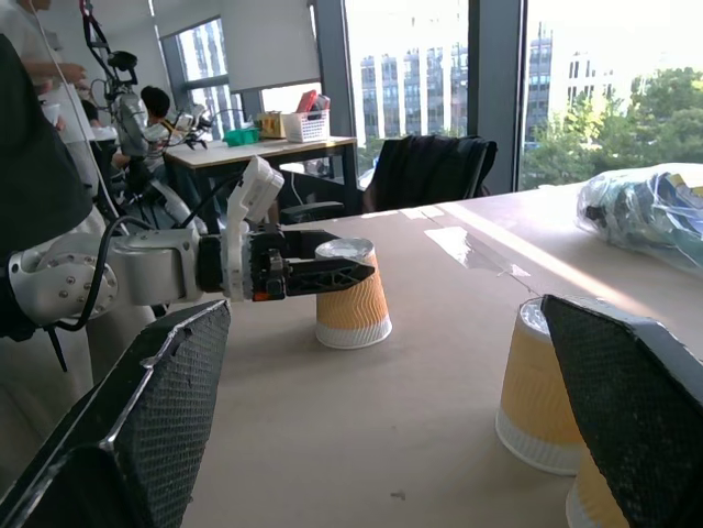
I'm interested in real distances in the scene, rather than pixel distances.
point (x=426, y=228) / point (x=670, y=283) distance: 13.0 inches.
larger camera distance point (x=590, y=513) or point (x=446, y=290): Point (x=446, y=290).
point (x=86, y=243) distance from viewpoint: 13.4 inches.
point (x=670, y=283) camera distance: 17.4 inches.
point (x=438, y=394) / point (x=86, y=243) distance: 11.7 inches.
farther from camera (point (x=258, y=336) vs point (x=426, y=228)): Point (x=426, y=228).
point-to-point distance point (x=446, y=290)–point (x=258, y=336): 8.1 inches.
